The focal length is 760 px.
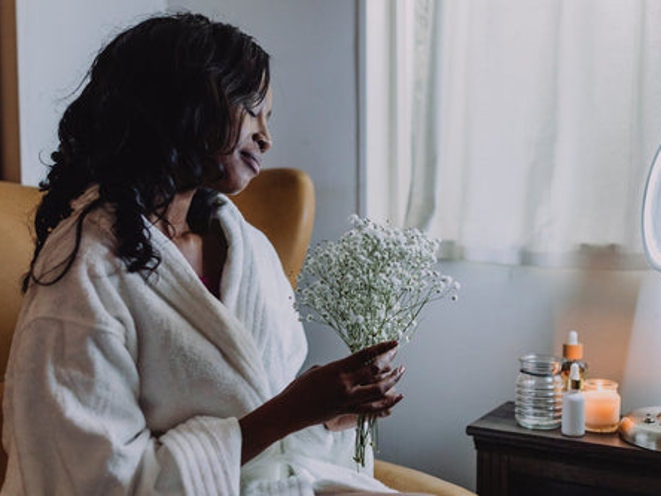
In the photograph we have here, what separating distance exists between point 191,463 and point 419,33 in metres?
1.18

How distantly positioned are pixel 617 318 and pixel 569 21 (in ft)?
2.00

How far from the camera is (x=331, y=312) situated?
956 mm

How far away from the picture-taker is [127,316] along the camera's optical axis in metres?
0.92

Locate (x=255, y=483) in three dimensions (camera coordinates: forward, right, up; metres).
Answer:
(0.98, -0.10, -0.30)

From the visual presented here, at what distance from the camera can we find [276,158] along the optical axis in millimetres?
1952

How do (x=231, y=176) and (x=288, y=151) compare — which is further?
(x=288, y=151)

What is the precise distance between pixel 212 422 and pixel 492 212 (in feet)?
3.05

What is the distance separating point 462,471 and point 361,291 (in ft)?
3.20

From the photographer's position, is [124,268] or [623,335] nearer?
[124,268]

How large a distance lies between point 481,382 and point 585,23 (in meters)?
0.79

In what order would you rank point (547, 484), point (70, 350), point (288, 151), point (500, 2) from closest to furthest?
point (70, 350) → point (547, 484) → point (500, 2) → point (288, 151)

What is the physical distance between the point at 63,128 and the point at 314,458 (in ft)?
1.94

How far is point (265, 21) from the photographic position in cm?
194

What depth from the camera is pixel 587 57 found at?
5.03 ft

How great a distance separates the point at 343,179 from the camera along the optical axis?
184 cm

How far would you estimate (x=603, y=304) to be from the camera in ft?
5.12

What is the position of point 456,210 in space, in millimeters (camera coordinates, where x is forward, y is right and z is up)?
(1704, 281, 83)

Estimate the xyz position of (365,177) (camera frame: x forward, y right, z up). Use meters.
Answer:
(1.81, 0.08, 0.17)

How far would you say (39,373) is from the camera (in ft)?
2.83

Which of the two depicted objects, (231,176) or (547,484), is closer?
(231,176)

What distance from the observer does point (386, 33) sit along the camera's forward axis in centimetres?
178

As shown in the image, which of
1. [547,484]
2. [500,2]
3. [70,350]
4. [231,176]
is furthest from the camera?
[500,2]
